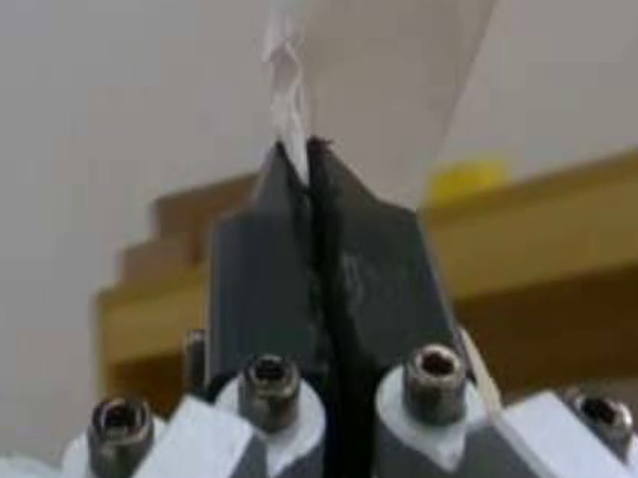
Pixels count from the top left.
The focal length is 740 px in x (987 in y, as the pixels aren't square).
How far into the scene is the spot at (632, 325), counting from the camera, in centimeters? approx. 122.4cm
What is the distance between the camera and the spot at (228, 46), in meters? approx. 1.754m
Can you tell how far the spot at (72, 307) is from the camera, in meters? approx. 1.957m
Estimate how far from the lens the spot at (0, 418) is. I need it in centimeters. approx. 208.0cm
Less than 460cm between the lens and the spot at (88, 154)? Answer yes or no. yes
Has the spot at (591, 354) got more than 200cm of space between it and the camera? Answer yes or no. no
